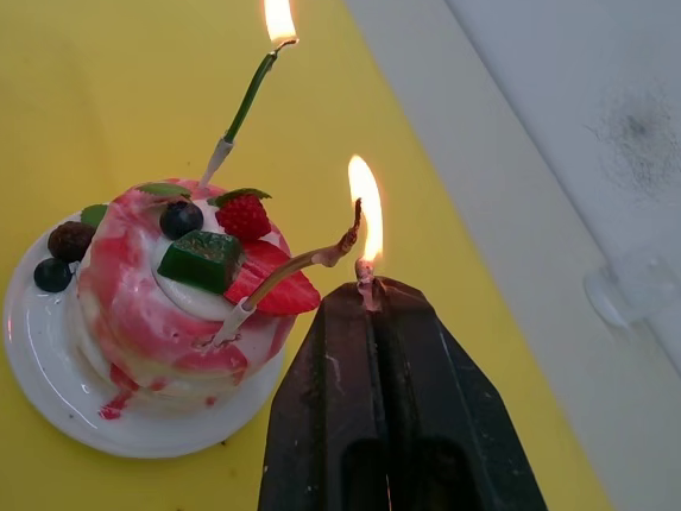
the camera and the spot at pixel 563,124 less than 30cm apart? No
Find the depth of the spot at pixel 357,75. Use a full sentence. The distance from the camera to the spot at pixel 357,75 is 43.6cm.
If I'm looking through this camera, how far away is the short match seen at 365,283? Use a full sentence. The distance between the lens and the short match seen at 365,283 is 9.4cm.
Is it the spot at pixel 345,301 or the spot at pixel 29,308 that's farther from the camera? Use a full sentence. Comparing how far the spot at pixel 345,301 and the spot at pixel 29,308 are from the camera, the farther is the spot at pixel 29,308.
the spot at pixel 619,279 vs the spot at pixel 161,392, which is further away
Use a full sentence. Of the spot at pixel 619,279 and the spot at pixel 161,392, the one with the larger depth is the spot at pixel 619,279.
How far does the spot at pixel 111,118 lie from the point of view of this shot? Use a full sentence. The camera sees the spot at pixel 111,118 at a depth of 25.9cm.
